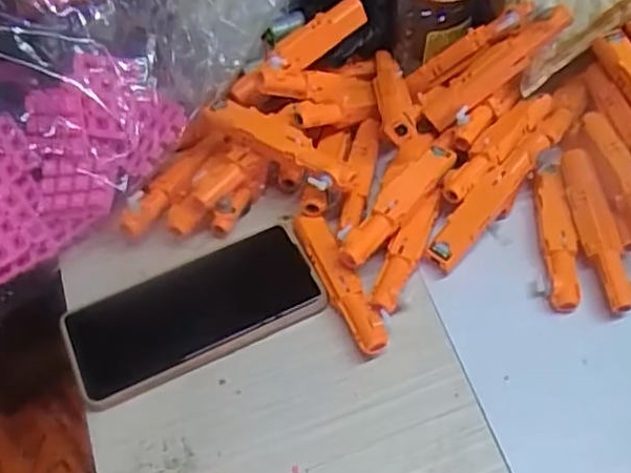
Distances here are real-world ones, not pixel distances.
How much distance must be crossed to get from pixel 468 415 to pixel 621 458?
89 millimetres

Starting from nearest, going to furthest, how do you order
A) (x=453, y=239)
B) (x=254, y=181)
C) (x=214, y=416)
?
(x=214, y=416) < (x=453, y=239) < (x=254, y=181)

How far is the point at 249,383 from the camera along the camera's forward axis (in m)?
0.41

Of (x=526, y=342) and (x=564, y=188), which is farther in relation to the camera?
(x=564, y=188)

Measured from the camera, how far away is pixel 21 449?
30.17 inches

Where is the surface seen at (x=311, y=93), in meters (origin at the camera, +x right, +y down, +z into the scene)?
(-0.002, -0.107, 0.497)

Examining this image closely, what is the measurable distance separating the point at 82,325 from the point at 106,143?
0.13 metres

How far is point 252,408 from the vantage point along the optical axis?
0.40 m

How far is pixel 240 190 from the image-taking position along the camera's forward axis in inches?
18.53

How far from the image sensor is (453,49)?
510mm

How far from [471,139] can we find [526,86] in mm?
65

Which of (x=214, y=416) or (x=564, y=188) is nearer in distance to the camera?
(x=214, y=416)

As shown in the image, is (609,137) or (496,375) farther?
(609,137)

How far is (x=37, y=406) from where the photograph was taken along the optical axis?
0.80 m

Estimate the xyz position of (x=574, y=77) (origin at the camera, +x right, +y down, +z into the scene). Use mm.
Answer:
(202, -123, 507)

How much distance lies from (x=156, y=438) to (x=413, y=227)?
0.707ft

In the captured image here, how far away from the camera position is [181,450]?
0.38 metres

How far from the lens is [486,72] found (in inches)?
19.09

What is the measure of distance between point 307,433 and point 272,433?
0.069 ft

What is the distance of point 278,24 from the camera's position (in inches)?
20.38

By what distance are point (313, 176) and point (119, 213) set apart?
138mm

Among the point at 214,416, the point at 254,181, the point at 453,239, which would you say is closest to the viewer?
the point at 214,416

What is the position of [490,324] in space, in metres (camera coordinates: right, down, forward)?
(0.117, 0.059, 0.424)
